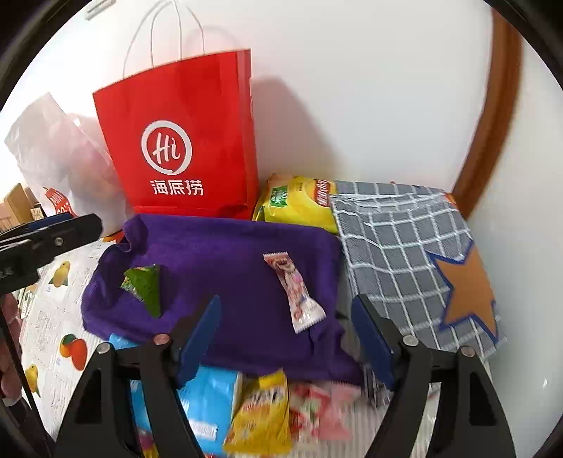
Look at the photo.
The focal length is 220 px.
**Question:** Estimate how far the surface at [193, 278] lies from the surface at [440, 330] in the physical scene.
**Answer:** Close to 35.6 cm.

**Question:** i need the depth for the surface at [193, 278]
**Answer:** The camera is 28.7 cm from the surface at [193, 278].

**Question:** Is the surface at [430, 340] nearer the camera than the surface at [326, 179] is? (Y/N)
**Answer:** Y

